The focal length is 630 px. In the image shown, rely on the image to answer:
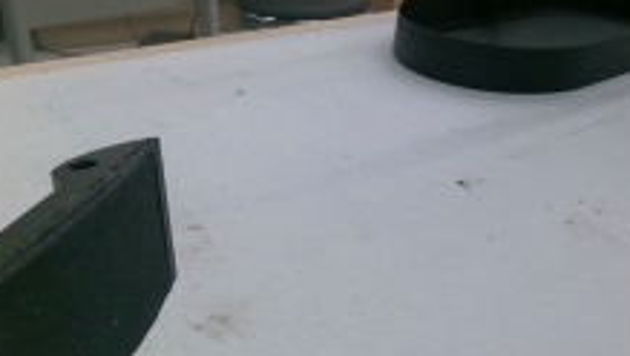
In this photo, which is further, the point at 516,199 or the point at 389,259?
the point at 516,199

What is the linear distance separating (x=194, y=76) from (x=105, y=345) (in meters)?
0.341

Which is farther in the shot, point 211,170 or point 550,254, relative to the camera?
point 211,170

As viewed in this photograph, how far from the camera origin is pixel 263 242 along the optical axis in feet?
0.791

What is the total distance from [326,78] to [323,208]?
15.9 cm

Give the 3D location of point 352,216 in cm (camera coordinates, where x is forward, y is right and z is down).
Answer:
(25.6, 1.6, 1.6)

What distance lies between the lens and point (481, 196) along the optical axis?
0.883 ft

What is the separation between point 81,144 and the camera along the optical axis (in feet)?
1.036

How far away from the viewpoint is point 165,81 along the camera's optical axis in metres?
0.395

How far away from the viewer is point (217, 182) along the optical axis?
28.3 centimetres

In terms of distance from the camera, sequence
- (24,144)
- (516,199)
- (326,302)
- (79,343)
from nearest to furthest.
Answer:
(79,343) < (326,302) < (516,199) < (24,144)

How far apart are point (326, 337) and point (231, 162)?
0.125 meters

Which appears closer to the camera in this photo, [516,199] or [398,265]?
[398,265]

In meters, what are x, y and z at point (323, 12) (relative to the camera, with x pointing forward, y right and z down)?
(1.279, 0.020, -0.341)

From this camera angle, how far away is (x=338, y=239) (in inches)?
9.50

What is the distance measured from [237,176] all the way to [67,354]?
21.9cm

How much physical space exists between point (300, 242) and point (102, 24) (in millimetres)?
2109

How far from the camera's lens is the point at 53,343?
0.066 m

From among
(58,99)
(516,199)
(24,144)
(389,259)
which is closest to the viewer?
(389,259)

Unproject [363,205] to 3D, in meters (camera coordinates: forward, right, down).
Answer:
(0.264, 0.021, 0.011)

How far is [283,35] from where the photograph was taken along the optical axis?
490 millimetres

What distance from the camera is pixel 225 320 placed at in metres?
0.204

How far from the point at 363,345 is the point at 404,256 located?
0.047 m
